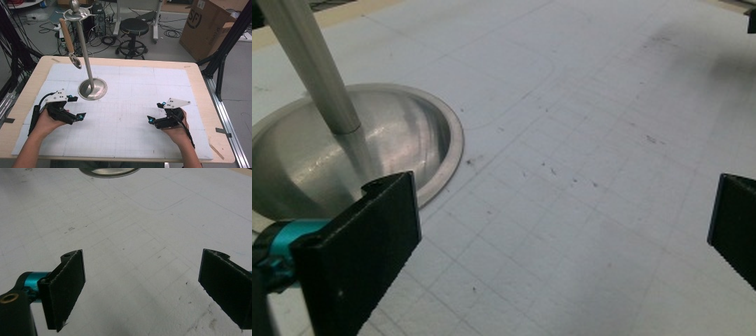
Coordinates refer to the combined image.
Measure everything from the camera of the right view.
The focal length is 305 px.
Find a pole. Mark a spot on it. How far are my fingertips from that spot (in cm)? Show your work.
Where the fingertips would meet: at (559, 188), depth ~ 11.4 cm
Pole: at (311, 63), depth ~ 15.8 cm
Ahead = object depth - fingertip depth = 15.8 - 11.4 = 4.4 cm
Right of the fingertips ~ -12.6 cm
Down from the fingertips ~ -6.2 cm
Distance = sqrt(ahead**2 + right**2 + down**2) = sqrt(4.4**2 + (-12.6)**2 + (-6.2)**2) = 14.7 cm
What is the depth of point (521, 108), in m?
0.257
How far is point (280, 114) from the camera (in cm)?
21.4
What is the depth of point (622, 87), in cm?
29.5
